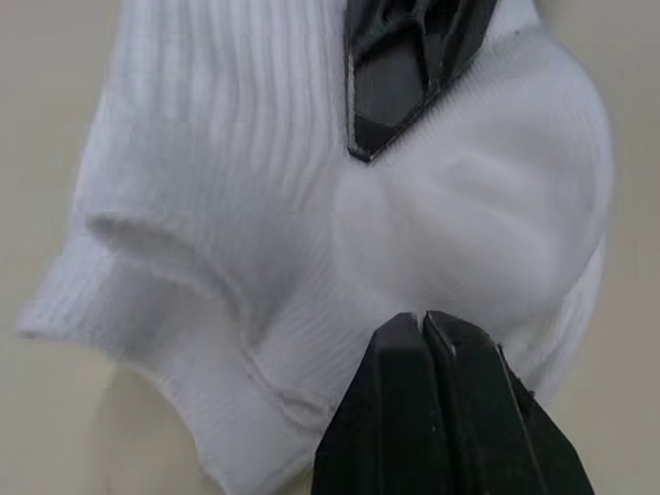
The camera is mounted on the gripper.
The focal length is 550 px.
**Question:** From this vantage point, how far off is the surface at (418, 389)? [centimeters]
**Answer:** About 6.5 centimeters.

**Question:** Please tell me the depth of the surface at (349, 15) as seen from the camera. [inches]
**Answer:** Looks like 3.9 inches.

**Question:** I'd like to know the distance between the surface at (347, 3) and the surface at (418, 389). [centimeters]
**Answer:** That's roughly 7.1 centimeters.

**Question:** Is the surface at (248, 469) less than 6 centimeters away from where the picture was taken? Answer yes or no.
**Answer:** No.

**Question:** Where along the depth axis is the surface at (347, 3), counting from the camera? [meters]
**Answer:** I'd say 0.101 meters.

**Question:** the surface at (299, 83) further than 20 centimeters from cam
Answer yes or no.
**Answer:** No.

